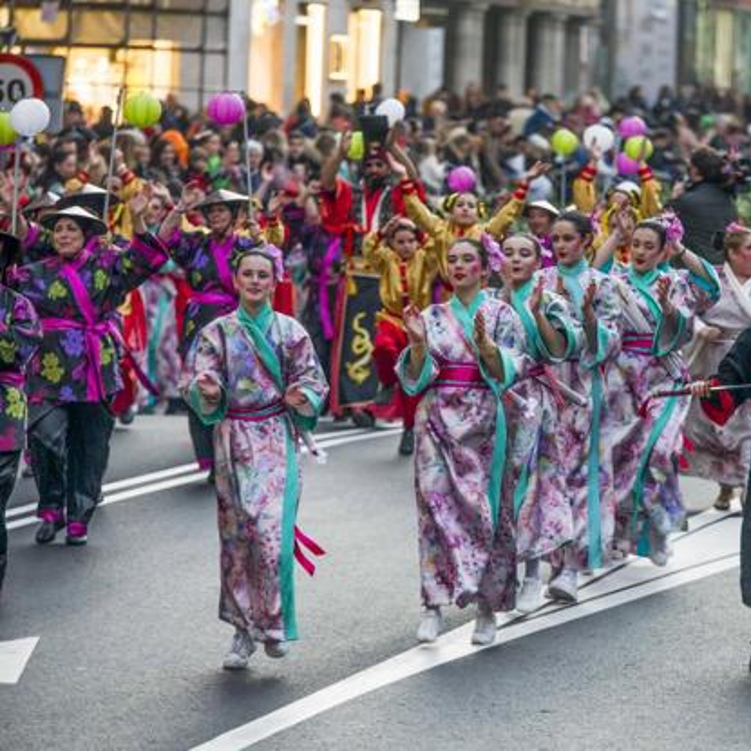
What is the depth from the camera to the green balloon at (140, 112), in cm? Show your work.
Opposite edges: (122, 110), (161, 110)
Actual span across the line of sight ≈ 25.9 cm
Span in the image = 161 − 122 = 39 px
Focal length ≈ 2760 px
Distance from the camera = focal length × actual span ÷ span in the image = 2760 × 25.9 ÷ 39 = 1832.9 cm
